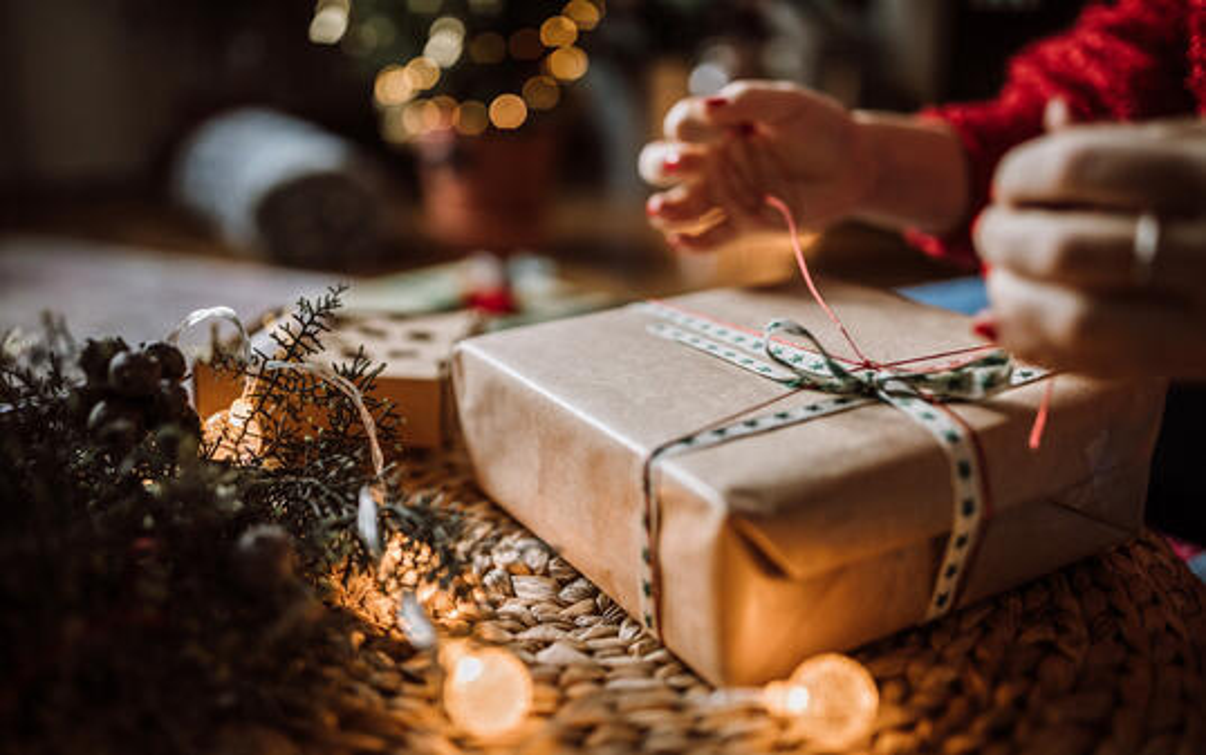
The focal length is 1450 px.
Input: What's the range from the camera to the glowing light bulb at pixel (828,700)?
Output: The depth is 23.6 in.
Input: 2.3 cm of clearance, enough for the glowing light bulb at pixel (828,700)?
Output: No.
